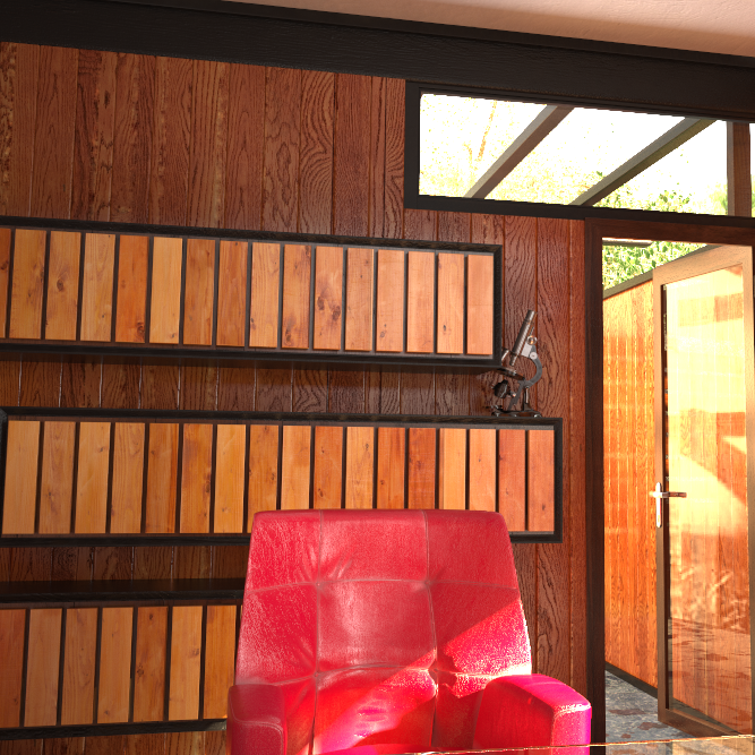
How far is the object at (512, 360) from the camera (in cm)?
324.3
